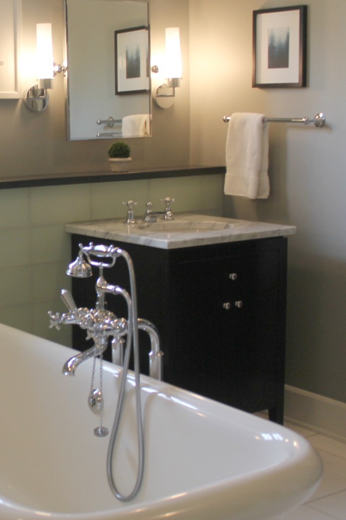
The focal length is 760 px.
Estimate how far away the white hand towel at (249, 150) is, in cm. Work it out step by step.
Opposite edges: (246, 112), (246, 198)
Physical span ≈ 37.7 cm
Span in pixels = 198 − 112 = 86 px
Distance = focal length × physical span ÷ span in pixels = 760 × 37.7 ÷ 86 = 333.2 cm
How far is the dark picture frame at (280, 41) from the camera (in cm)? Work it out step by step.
Opposite edges: (280, 7), (280, 87)
Physical span ≈ 34.3 cm
Span in pixels = 87 − 7 = 80 px
Distance = focal length × physical span ÷ span in pixels = 760 × 34.3 ÷ 80 = 325.8 cm
